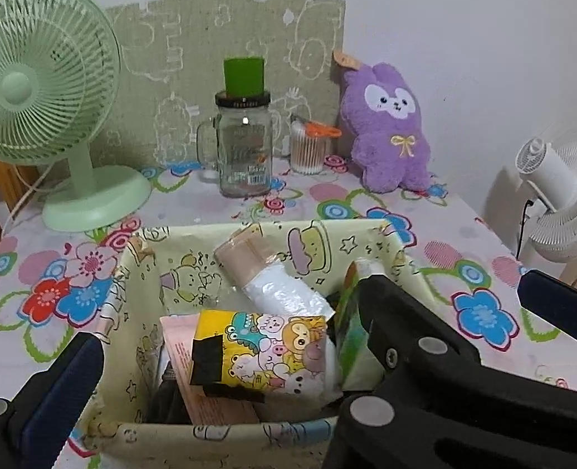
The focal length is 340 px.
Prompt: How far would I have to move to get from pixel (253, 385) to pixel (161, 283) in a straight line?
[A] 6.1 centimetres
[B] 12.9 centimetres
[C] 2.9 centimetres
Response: B

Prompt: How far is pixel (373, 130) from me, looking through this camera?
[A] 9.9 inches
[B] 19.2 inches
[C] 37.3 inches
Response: B

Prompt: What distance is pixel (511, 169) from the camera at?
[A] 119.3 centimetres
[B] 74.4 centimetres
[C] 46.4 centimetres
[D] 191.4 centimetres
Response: B

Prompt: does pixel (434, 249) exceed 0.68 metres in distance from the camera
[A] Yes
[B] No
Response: B

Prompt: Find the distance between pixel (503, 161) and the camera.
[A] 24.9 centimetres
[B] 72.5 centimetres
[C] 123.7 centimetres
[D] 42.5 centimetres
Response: B

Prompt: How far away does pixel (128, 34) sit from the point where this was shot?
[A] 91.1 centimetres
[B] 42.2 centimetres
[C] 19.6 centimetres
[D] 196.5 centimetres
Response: B

